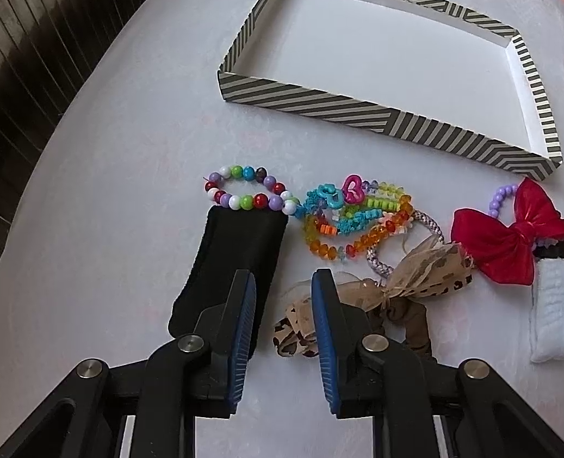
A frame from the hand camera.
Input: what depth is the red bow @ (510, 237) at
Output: around 21.6 centimeters
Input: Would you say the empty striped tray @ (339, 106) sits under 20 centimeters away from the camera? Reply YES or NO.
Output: NO
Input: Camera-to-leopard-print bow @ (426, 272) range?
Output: around 19.6 centimeters
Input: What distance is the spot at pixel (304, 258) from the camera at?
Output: around 23.3 centimeters
